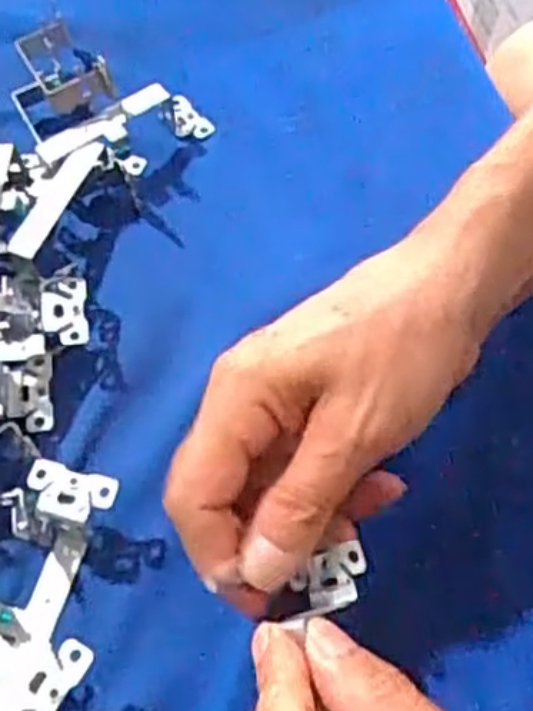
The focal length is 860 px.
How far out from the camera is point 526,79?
44.7 centimetres

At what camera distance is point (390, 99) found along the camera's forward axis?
456 mm

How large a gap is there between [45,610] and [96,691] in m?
0.04

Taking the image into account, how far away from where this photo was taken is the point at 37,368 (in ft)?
1.20

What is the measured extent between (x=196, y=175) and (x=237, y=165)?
0.02 m

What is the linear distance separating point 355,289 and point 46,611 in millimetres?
167

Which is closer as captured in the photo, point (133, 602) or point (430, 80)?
point (133, 602)

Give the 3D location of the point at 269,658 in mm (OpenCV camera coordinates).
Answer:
(1, 89, 268)

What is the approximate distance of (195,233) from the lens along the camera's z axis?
0.41m

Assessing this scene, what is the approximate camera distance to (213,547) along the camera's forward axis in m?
0.29

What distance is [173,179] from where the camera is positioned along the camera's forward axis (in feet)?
1.39

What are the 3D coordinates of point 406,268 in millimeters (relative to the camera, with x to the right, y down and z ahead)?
(49, -31, 297)

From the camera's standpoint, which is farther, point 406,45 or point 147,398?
point 406,45

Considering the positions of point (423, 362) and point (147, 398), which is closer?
point (423, 362)

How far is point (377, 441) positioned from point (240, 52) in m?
0.27

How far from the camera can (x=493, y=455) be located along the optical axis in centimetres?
47.5

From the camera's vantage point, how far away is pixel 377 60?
46.6cm

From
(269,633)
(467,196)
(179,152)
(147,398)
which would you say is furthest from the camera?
(179,152)

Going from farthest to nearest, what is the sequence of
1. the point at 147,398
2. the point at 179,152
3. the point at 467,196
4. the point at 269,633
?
the point at 179,152, the point at 147,398, the point at 467,196, the point at 269,633

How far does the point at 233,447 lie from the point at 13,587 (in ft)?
0.38

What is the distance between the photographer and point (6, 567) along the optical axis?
34.1 centimetres

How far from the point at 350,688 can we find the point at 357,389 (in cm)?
8.8

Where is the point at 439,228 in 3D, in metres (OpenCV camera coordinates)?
(0.063, -0.047, 0.309)
